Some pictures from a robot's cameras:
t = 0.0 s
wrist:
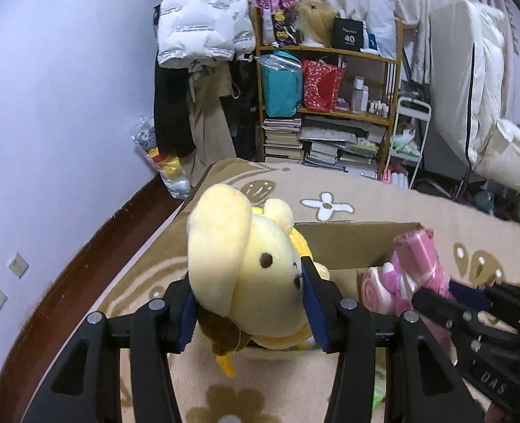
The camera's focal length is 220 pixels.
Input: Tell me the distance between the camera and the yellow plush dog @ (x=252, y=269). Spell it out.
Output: Nine centimetres
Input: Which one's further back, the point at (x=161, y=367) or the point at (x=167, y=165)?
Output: The point at (x=167, y=165)
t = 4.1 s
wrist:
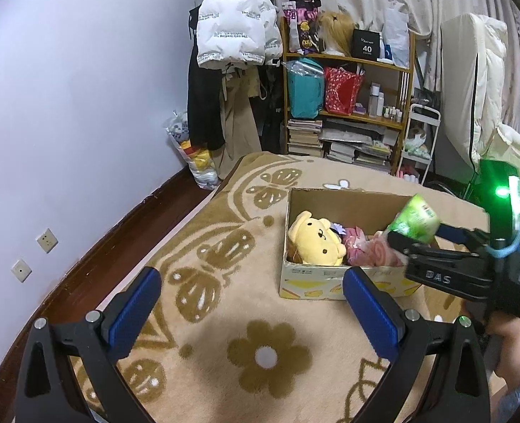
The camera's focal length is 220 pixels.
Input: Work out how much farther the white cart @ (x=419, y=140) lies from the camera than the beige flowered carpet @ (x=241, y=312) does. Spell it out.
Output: Sixty-four centimetres
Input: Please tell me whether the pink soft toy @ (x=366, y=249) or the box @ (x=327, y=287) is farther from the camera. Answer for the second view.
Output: The pink soft toy
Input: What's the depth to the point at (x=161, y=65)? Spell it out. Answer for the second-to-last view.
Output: Sixty centimetres
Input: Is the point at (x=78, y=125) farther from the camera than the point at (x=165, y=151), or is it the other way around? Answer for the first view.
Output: The point at (x=165, y=151)
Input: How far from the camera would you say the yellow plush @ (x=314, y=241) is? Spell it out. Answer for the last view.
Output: Twenty-nine centimetres
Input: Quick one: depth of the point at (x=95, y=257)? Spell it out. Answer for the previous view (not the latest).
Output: Eighty-eight centimetres
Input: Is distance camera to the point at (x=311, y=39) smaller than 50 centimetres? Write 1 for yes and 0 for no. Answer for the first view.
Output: 0
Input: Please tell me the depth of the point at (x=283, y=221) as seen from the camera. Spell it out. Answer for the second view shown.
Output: Forty-five centimetres
